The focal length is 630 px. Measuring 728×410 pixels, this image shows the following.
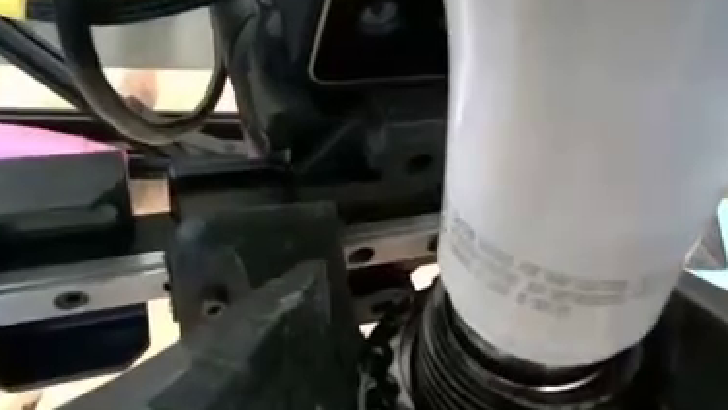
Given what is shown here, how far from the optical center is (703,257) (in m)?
0.438

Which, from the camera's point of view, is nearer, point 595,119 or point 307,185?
point 595,119

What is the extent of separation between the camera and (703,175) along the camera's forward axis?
6.0cm

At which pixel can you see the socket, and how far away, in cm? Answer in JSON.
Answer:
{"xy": [529, 409], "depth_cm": 8.4}

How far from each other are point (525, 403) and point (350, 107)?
0.074 meters

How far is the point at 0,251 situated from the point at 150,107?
0.496m

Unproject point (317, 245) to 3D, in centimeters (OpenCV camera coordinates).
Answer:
(-0.8, 0.8, 11.9)

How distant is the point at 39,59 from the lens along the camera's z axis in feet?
1.521

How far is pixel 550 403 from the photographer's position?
84 millimetres

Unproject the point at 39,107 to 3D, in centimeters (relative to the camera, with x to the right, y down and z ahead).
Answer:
(-29.3, -8.9, 59.2)

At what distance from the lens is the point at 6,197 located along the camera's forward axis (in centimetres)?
11.1

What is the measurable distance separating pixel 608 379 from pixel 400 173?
67 mm

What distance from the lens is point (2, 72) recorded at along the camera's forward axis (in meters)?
0.645

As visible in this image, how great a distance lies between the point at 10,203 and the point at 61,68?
1.328 feet

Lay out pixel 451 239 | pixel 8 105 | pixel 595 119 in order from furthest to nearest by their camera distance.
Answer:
pixel 8 105
pixel 451 239
pixel 595 119

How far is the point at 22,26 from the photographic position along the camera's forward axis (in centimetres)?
45.8

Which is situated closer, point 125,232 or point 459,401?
point 459,401

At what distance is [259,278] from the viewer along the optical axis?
0.116 metres
